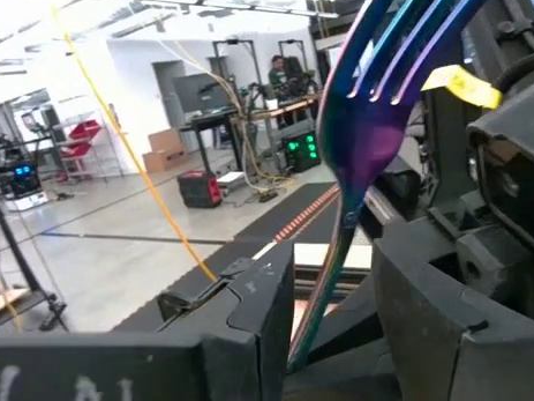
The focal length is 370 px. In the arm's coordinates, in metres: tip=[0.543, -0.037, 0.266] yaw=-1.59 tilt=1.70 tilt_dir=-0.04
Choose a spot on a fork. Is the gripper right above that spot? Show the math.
Fork: at (375, 95)
Where the gripper would land: (337, 262)
Error right in the picture ≈ 0.016 m
Error up in the picture ≈ -0.007 m (as if seen from straight overhead; perspective puts the point's pixel above the landing spot)
Picture right, in the arm's axes = (cos(yaw), sin(yaw)) = (cos(-1.59), sin(-1.59)) = (-0.019, -1.000)
Picture up, in the arm's axes = (-sin(yaw), cos(yaw)) = (1.000, -0.019)
Move = error right × picture right + error up × picture up = 0.016 × (-0.019, -1.000) + (-0.007) × (1.000, -0.019) = (-0.007, -0.016) m
Target = tip + move = (0.543, -0.037) + (-0.007, -0.016) = (0.536, -0.053) m
Distance to move = √((-0.007)² + (-0.016)²) = 0.017 m
Lined up (within 0.02 m)? 0.017 < 0.02, so yes
